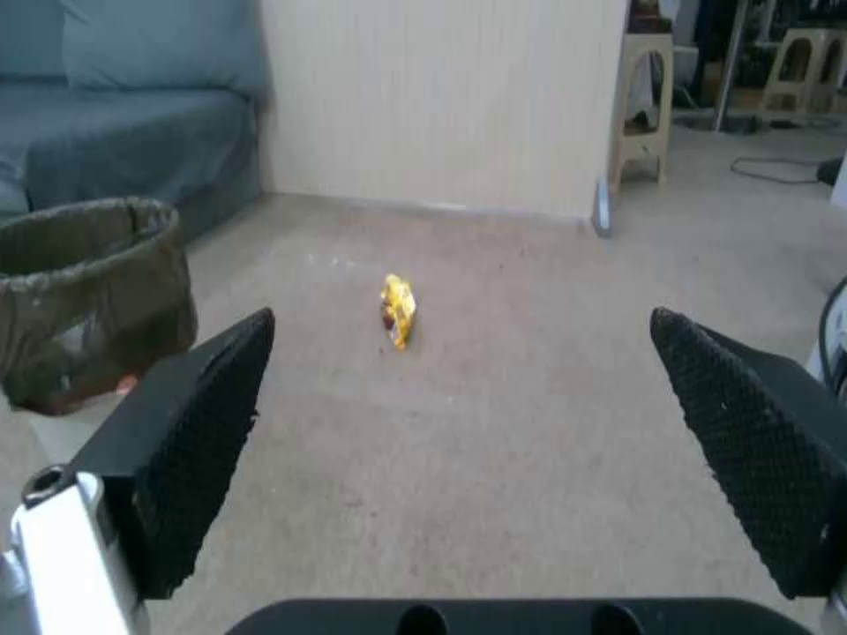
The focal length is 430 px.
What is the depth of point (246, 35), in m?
1.423
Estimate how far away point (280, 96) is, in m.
1.559
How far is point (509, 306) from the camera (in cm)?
99.9
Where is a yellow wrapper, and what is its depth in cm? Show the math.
Location: (399, 310)
Opposite edges: (381, 311), (416, 311)
Size in the image = 416 - 381 = 35 px
Real size ≈ 7.8 cm
Depth = focal length × real size / size in the image = 430 × 7.8 / 35 = 95.8 cm
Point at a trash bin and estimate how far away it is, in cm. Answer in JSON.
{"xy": [85, 300], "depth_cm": 49.4}
